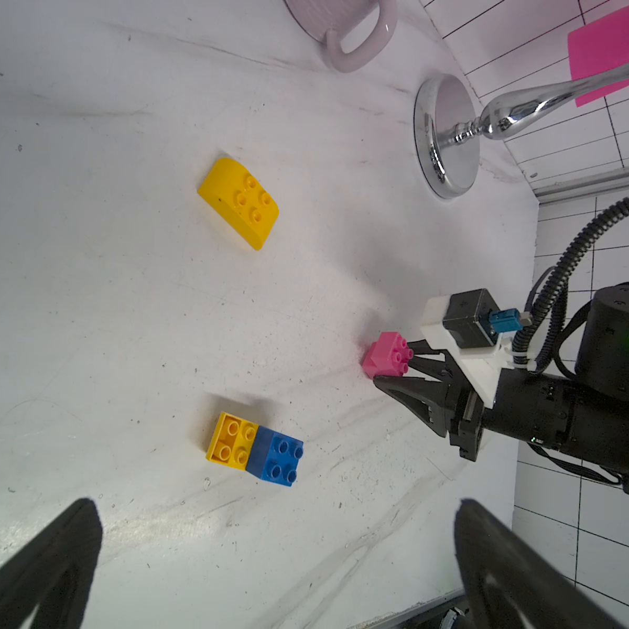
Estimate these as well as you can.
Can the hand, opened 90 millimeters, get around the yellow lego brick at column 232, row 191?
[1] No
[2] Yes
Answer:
2
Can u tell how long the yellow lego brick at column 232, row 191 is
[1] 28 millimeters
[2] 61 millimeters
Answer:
2
